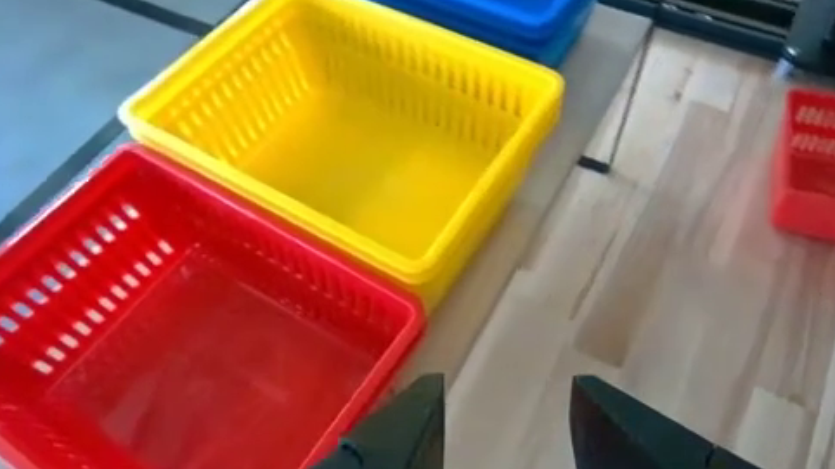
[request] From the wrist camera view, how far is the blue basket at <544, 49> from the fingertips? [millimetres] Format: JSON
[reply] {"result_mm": 216}
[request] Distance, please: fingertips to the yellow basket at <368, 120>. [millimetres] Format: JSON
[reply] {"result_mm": 236}
